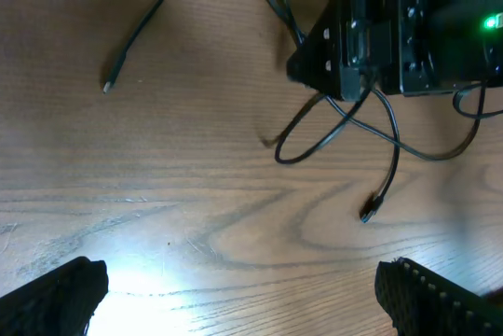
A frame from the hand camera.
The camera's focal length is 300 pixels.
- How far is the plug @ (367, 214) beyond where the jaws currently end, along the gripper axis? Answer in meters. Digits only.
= 0.214
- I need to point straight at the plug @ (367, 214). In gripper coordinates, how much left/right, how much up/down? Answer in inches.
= right 5.5 / down 4.9
